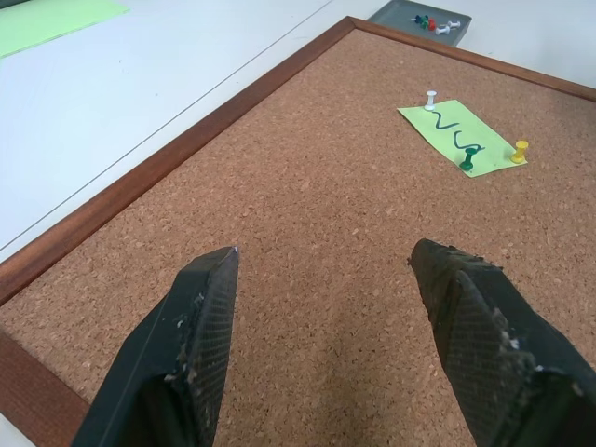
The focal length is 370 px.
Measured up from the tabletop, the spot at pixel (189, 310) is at 0.094 m.
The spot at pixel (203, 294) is 0.093 m above the tabletop.
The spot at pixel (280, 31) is 0.000 m above the tabletop.
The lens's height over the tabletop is 0.158 m.
